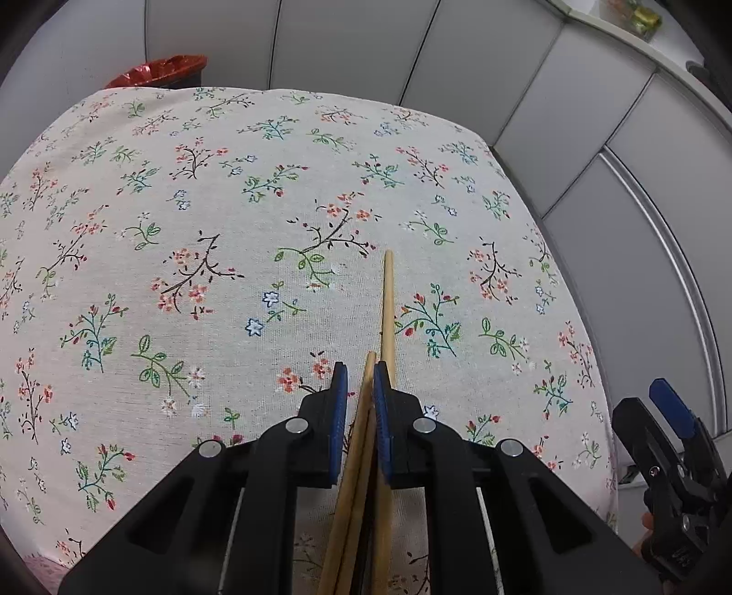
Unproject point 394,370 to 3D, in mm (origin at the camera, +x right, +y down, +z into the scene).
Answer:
(17, 35, 140)

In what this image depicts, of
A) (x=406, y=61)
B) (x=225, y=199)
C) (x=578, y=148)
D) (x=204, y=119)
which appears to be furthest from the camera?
(x=406, y=61)

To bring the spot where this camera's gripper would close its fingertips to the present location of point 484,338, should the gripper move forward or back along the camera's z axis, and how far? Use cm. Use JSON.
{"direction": "forward", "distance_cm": 3.3}

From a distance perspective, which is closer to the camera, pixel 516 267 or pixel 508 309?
pixel 508 309

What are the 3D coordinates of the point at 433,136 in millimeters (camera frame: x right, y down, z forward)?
(80, -185, 268)

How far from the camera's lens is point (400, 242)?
18.1cm

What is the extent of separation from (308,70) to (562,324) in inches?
32.70

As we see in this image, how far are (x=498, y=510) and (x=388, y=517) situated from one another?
0.203 ft

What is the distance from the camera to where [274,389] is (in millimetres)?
124

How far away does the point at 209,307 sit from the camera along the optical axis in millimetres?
133

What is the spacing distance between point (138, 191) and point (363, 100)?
0.864ft

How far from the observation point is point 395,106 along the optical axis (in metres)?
0.288

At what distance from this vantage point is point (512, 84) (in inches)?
24.08

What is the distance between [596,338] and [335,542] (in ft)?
2.433

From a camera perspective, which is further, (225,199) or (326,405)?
(225,199)

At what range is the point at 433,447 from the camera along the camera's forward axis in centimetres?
6.8

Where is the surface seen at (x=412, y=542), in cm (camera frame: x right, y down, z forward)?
(2.6, 11.9, 10.0)

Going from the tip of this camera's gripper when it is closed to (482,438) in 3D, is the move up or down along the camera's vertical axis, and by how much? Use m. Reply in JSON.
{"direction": "down", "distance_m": 0.041}

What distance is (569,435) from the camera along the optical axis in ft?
0.468

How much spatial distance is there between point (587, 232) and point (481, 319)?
654 millimetres

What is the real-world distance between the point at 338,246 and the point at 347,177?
2.65 inches

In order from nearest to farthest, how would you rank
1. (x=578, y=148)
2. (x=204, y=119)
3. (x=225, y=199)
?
(x=225, y=199) → (x=204, y=119) → (x=578, y=148)

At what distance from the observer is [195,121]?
197 mm

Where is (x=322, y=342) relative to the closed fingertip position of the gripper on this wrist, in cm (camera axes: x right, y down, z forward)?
(-1.9, -1.5, 0.9)

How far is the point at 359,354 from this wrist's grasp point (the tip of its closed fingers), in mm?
14

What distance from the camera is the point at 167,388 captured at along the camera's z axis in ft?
0.357
